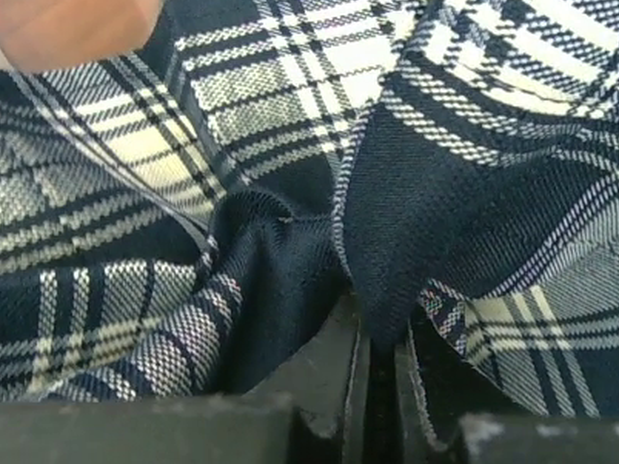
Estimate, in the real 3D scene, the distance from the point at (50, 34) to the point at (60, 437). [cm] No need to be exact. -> 21 cm
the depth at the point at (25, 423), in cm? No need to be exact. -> 4 cm
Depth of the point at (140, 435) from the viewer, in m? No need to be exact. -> 0.04 m
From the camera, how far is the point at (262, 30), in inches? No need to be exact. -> 6 in
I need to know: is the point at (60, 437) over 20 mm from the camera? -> yes
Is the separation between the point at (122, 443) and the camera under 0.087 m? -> yes
